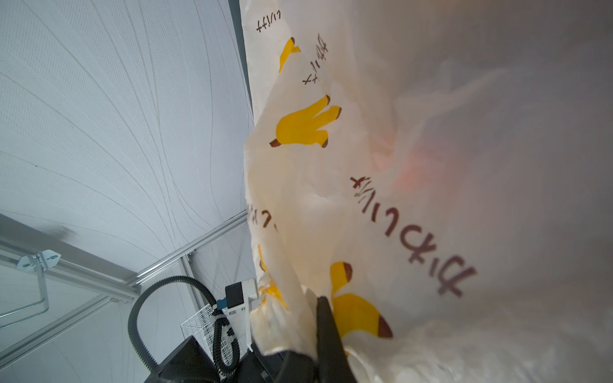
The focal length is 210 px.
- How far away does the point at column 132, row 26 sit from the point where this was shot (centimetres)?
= 37
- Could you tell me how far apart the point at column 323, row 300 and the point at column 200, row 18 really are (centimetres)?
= 54
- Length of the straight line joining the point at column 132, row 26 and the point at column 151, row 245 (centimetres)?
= 61
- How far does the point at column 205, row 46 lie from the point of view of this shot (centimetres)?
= 46
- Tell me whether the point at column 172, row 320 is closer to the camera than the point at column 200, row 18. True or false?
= False.
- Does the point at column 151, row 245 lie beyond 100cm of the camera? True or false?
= False.
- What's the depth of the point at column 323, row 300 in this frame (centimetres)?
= 9
